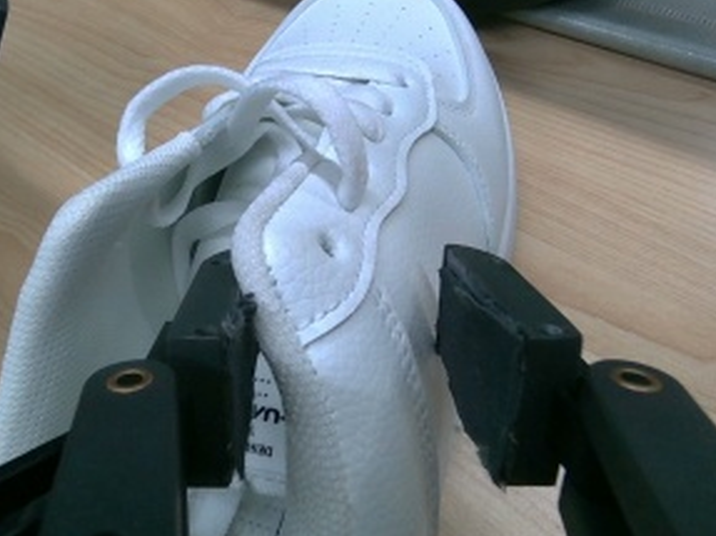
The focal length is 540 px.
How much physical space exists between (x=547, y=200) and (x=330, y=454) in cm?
16.3

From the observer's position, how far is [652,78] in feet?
0.775

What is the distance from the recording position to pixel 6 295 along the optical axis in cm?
21.6

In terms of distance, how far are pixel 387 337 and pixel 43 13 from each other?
361 mm

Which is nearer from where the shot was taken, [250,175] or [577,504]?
[577,504]

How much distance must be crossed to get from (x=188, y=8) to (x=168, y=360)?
11.77 inches

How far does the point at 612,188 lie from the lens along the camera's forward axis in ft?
0.690

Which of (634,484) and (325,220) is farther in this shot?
(325,220)

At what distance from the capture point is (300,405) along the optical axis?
77 mm

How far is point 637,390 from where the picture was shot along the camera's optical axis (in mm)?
70

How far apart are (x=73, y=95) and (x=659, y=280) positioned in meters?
0.286

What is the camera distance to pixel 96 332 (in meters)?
0.100

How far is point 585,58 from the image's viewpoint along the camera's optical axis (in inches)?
9.72

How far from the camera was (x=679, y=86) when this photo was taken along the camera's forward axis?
0.232 meters

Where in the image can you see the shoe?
(377, 150)

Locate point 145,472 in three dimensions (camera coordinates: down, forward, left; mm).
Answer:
(20, 52, 21)

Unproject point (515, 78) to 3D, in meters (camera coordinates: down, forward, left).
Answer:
(-0.084, 0.246, -0.069)

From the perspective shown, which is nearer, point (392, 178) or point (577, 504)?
point (577, 504)
